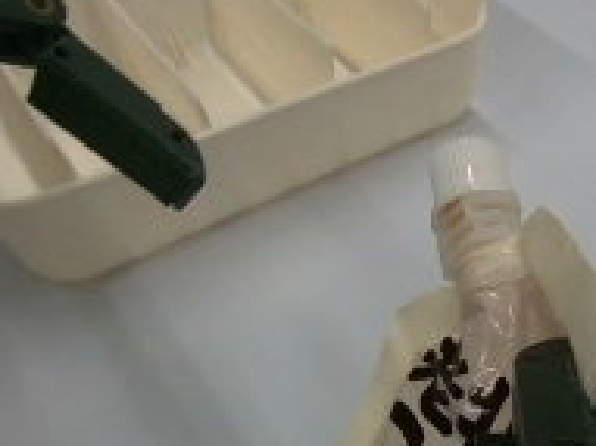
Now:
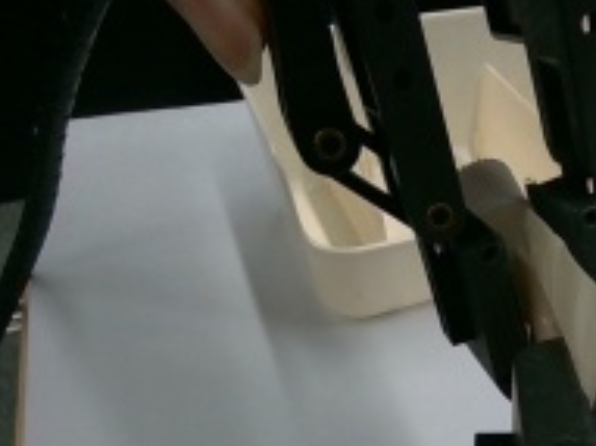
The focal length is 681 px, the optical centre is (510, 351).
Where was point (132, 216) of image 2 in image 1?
out of view
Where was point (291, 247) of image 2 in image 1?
out of view
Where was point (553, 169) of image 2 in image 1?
[298, 58]
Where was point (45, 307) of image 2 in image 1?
out of view
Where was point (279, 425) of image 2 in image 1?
out of view
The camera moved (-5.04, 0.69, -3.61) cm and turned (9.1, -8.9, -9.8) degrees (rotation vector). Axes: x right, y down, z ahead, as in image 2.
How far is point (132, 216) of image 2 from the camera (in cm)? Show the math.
In image 1: out of view, so can't triangulate
Estimated depth ≈ 39.5 cm
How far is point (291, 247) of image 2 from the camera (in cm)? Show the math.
In image 1: out of view, so can't triangulate
Estimated depth ≈ 37.9 cm
